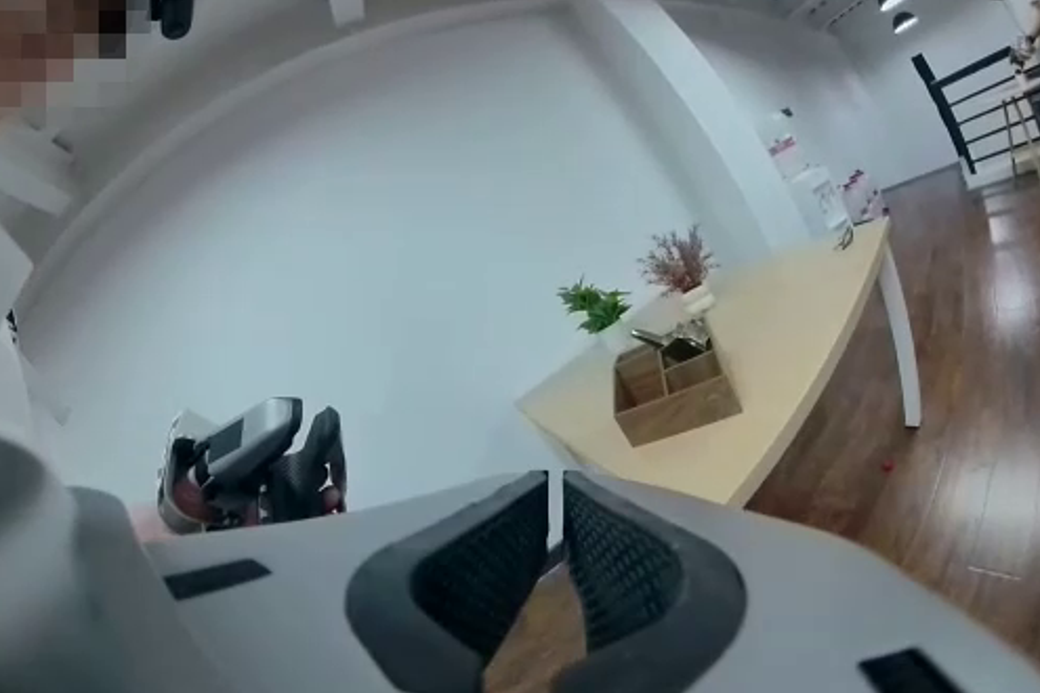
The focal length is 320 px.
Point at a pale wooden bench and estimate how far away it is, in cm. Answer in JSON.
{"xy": [814, 309], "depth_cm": 52.0}
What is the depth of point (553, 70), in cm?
148.9
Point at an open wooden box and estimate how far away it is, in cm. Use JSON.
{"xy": [679, 387], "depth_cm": 48.1}
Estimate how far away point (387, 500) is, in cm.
101.8
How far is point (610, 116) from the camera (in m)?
1.567
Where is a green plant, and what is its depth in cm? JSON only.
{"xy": [599, 301], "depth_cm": 104.8}
